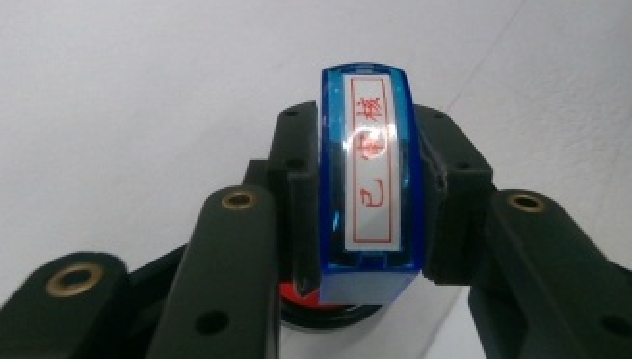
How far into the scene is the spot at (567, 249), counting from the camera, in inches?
Approximately 2.5 in.
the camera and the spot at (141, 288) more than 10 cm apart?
No.
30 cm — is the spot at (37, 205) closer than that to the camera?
Yes.
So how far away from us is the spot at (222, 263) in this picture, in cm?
Maybe 6.3 cm.
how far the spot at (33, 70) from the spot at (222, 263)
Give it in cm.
That's roughly 19.2 cm.
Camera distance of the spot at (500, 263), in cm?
7.3 cm, roughly.
